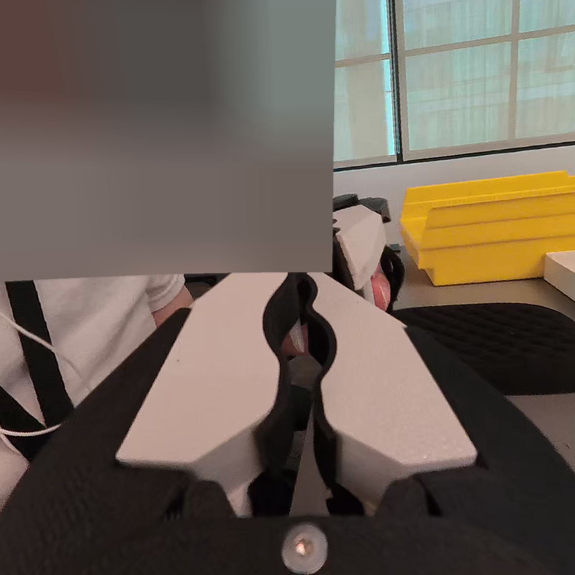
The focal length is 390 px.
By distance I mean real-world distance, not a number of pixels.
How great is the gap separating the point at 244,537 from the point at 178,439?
0.89 inches

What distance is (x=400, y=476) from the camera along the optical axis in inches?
2.50

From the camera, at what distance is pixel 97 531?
0.058m

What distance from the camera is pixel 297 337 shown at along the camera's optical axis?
6.86 inches

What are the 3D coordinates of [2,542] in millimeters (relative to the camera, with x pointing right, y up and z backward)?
(-39, -35, -58)

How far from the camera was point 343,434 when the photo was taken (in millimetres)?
70

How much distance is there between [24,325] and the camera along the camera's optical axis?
221 mm

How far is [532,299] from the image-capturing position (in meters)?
0.409

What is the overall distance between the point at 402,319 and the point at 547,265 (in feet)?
1.460

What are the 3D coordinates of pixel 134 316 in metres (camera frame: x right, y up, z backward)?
(-0.124, -0.023, -0.332)

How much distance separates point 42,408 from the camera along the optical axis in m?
0.216

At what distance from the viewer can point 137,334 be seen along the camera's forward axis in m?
0.330

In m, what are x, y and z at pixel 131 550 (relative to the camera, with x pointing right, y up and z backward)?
(-0.020, -0.034, -0.052)

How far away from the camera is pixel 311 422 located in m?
0.275
